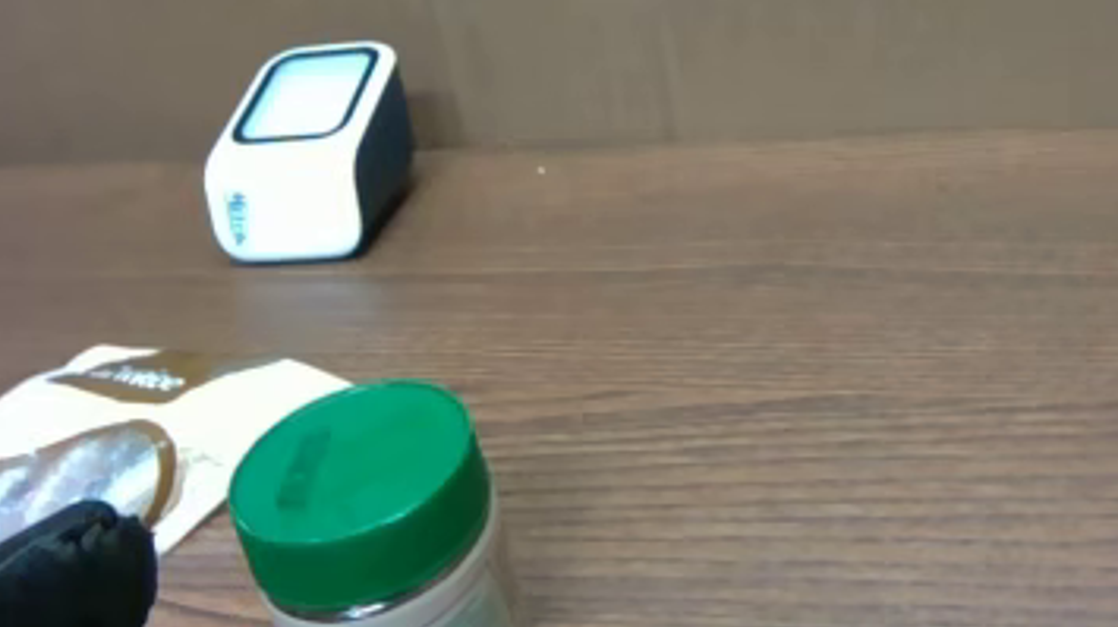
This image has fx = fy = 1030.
(1) Check whether the width of the green lid seen at (357, 489) is under 2.9 cm.
[A] Yes
[B] No
Solution: B
(2) What's the range from the camera to the green lid seen at (357, 489)?
[A] 26.3 cm
[B] 39.0 cm
Solution: A
